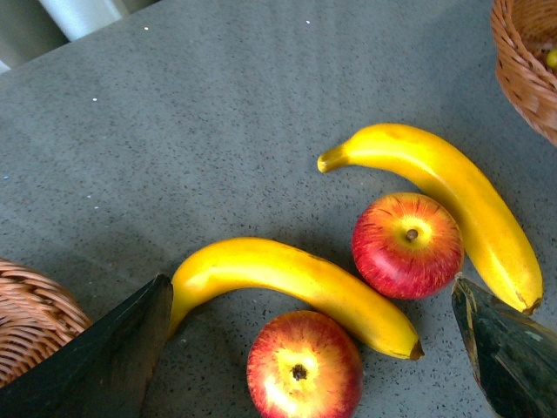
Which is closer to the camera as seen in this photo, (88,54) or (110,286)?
(110,286)

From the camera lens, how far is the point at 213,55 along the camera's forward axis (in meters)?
0.410

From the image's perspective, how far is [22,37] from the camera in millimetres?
426

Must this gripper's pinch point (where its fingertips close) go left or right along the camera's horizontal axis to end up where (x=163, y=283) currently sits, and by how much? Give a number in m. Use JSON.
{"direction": "left", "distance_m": 0.040}

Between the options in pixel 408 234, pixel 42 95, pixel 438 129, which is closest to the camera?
pixel 408 234

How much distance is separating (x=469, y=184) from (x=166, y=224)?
254mm

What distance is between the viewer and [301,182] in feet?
1.047

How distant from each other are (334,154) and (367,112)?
0.258ft

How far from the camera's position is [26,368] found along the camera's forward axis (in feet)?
0.823

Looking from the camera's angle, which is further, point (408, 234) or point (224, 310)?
point (224, 310)

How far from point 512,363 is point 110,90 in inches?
17.37

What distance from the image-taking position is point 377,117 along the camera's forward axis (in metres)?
0.343

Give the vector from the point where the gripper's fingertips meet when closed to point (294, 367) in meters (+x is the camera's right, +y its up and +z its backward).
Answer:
(0.000, -0.065, -0.093)

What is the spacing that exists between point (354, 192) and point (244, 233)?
0.342 ft

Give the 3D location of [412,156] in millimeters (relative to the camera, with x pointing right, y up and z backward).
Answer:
(109, 47, -280)

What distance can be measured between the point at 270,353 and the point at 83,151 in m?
0.293

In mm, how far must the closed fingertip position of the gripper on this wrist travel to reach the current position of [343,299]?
142

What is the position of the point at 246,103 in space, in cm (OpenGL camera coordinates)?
(-3.3, 11.8, -37.1)

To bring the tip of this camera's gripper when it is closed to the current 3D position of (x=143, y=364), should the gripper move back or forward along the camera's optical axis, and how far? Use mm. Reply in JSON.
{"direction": "back", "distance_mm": 18}

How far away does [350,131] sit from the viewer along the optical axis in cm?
33.9

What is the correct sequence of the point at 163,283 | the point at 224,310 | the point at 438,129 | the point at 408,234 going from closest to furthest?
1. the point at 163,283
2. the point at 408,234
3. the point at 224,310
4. the point at 438,129

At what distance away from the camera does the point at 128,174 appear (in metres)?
0.342

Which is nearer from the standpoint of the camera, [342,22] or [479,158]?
[479,158]

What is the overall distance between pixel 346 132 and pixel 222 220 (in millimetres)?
147

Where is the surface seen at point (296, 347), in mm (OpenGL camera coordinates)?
(10, -77, -199)

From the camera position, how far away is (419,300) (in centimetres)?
26.8

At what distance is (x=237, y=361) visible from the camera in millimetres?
259
